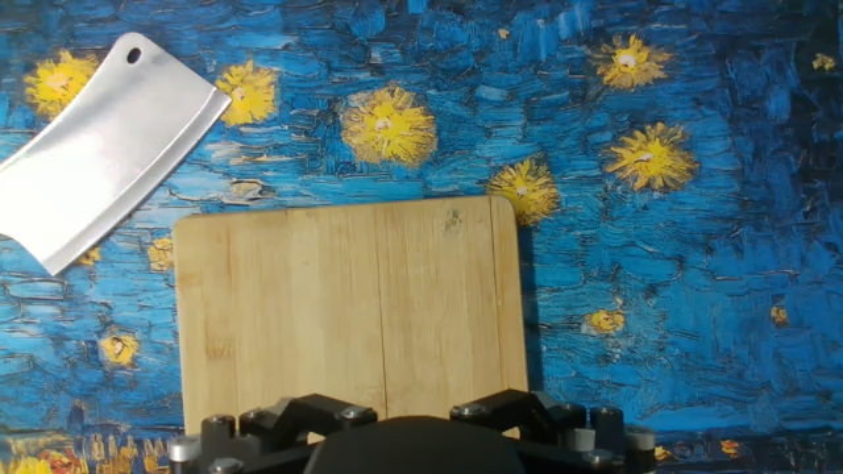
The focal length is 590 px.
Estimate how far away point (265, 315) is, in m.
0.405
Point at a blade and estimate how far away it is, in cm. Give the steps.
Position in the image: (83, 173)
Edge pixels: (18, 240), (182, 65)
Size in the image = sqrt((182 - 18)**2 + (240 - 65)**2) = 240 px
Actual size ~ 16.6 cm
Distance from the camera = focal length * actual size / size in the image = 590 * 16.6 / 240 = 40.8 cm
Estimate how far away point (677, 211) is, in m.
0.427
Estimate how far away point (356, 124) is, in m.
0.423
